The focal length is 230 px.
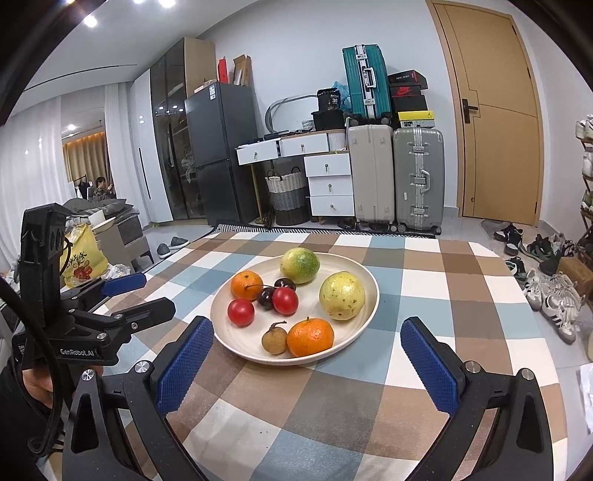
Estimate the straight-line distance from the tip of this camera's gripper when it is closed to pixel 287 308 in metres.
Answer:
0.121

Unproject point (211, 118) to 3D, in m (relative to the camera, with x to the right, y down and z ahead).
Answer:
(-0.868, -1.241, 1.636)

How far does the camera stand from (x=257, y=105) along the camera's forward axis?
188.9cm

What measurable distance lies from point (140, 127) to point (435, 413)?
3614mm

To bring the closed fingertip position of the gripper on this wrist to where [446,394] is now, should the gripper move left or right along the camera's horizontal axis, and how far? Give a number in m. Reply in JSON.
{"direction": "right", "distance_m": 0.048}

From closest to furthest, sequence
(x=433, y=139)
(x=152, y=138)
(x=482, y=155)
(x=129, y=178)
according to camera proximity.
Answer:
(x=433, y=139) < (x=482, y=155) < (x=152, y=138) < (x=129, y=178)

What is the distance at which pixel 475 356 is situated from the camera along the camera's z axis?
0.157m

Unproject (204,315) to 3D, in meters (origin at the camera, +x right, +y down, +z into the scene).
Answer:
(-0.139, 0.079, 0.277)

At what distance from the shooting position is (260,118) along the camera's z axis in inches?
76.85

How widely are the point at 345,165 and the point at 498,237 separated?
1.214 m

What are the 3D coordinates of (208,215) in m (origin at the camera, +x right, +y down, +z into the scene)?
(-1.042, -0.432, 2.188)

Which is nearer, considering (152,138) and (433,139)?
(433,139)

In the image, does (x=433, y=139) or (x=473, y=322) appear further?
(x=433, y=139)

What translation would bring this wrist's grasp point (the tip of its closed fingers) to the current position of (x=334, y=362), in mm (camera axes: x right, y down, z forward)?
(24, 61, 63)

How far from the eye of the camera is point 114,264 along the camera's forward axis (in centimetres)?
93.3

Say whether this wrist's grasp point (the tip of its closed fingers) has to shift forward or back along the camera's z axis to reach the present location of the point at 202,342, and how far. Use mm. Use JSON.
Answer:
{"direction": "back", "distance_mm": 35}

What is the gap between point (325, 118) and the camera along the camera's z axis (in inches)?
55.18

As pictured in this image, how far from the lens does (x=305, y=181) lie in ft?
5.909

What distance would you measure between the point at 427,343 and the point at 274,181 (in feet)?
5.835

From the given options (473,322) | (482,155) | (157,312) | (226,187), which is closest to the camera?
(157,312)

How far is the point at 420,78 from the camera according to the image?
110.1 cm

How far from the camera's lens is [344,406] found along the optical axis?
0.491 feet

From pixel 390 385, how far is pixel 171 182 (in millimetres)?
2976

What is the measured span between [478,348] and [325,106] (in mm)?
1649

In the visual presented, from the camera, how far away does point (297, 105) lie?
1733 millimetres

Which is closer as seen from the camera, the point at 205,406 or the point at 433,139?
the point at 205,406

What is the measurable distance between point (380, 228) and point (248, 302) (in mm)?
1446
